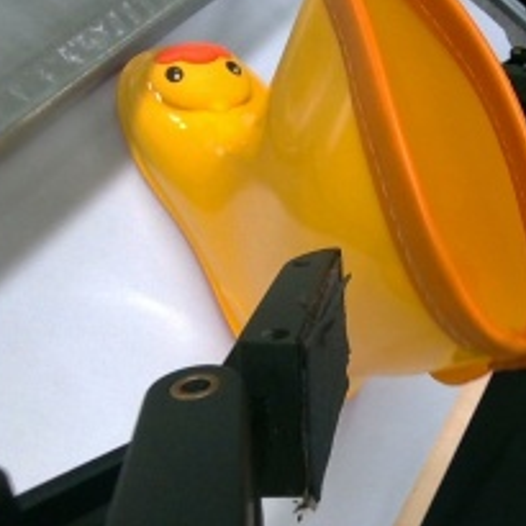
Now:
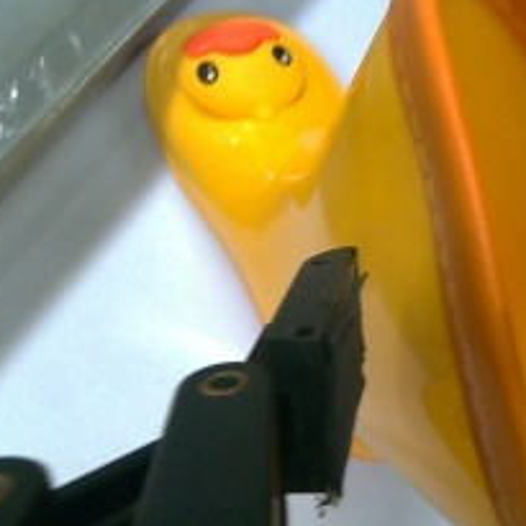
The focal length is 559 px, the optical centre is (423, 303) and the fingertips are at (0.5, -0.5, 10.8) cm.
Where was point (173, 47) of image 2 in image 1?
[145, 59]
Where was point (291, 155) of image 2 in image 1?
[242, 139]
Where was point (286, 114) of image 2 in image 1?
[237, 110]
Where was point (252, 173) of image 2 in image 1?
[208, 154]
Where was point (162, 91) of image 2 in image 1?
[133, 95]
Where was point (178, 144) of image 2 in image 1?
[144, 137]
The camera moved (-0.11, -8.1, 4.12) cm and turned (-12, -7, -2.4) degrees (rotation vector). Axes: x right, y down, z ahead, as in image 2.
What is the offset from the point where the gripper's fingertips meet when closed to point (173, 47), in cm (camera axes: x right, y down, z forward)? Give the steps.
Same point in image 1: (145, 59)
Lens distortion: small
Corrected for the turn = (145, 59) rotated by (12, 7, 2.4) degrees = (211, -90)
Shift in y = -90 − 47 = -137 px
Pixels from centre = -90 − 303 = -393 px
Depth = (focal length × move down − pixels from centre × move ahead) / shift = (559 × (-8.1) − (-393) × 4.12) / (-137) = (-4527.9 − (-1619.16)) / (-137) = -2908.74 / (-137) = 21.2 cm
Right of the camera = (x − centre x) × depth / focal length = (173 − 423) × 21.2 / 559 = -9.5 cm
Down from the camera = (y − centre y) × depth / focal length = (47 − 303) × 21.2 / 559 = -9.7 cm
Offset = (right, down, depth) − fingertips = (-9.5, -9.7, 21.2) − (0.5, -0.5, 10.8) = (-10.0, -9.2, 10.4) cm
Between the fingers? no
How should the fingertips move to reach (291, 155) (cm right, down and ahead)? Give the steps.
Same point in image 1: (242, 139)
Lens distortion: small
Corrected for the turn = (242, 139) rotated by (12, 7, 2.4) degrees = (312, 2)
Shift in y = 2 − 155 = -153 px
Pixels from centre = 2 − 303 = -301 px
Depth = (focal length × move down − pixels from centre × move ahead) / shift = (559 × (-8.1) − (-301) × 4.12) / (-153) = (-4527.9 − (-1240.12)) / (-153) = -3287.78 / (-153) = 21.5 cm
Right of the camera = (x − centre x) × depth / focal length = (291 − 423) × 21.5 / 559 = -5.1 cm
Down from the camera = (y − centre y) × depth / focal length = (155 − 303) × 21.5 / 559 = -5.7 cm
Offset = (right, down, depth) − fingertips = (-5.1, -5.7, 21.5) − (0.5, -0.5, 10.8) = (-5.6, -5.2, 10.7) cm
Between the fingers? no
